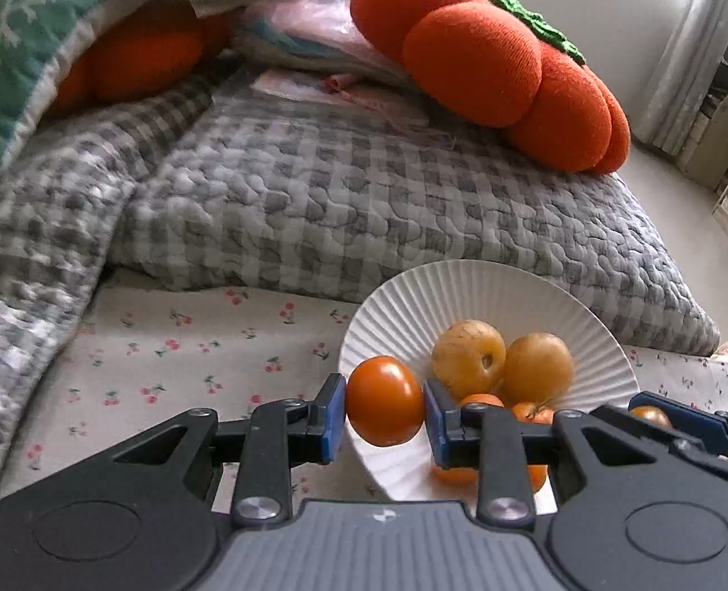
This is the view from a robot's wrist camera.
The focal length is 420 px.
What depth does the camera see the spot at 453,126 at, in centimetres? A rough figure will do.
42 cm
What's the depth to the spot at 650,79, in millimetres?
1649 mm
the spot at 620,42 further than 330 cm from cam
No
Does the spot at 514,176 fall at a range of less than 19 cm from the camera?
No
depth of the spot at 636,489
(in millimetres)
56 mm
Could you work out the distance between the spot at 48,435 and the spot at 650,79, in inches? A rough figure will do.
102 in
